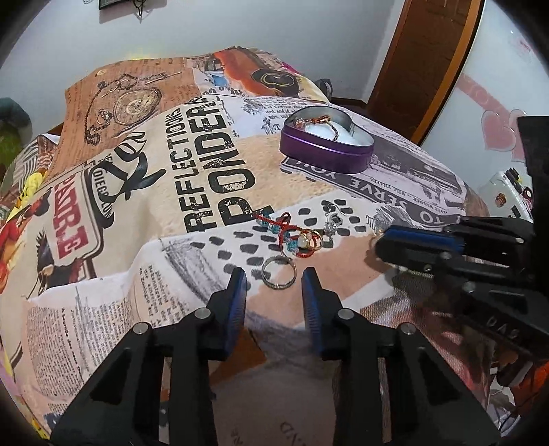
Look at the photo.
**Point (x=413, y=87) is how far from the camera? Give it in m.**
1.26 meters

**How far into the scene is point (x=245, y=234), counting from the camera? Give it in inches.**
6 inches

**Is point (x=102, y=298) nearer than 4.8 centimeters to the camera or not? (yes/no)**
No

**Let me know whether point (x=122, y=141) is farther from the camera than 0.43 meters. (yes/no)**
No

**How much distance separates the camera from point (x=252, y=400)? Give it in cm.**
8 centimeters

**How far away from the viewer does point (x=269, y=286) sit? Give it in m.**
0.12 meters

